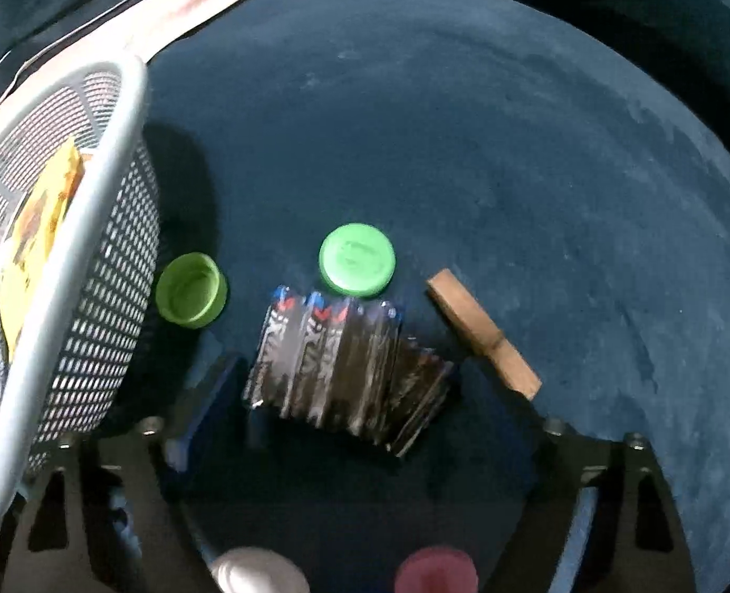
Estimate depth: the point at (x=476, y=187). Answer in a sentence. Answer: The point at (x=476, y=187) appears at a camera distance of 14.8 cm.
Distance of the point at (x=443, y=479) from the lens? Answer in a sentence. Answer: The distance between the lens and the point at (x=443, y=479) is 10.6 cm.
I want to know how far the point at (x=327, y=297) is from the camera. Answer in a sentence. Answer: The z-distance from the camera to the point at (x=327, y=297) is 12.4 cm.
Tell me whether the point at (x=582, y=243) is closer to the camera than the point at (x=315, y=398). Answer: no
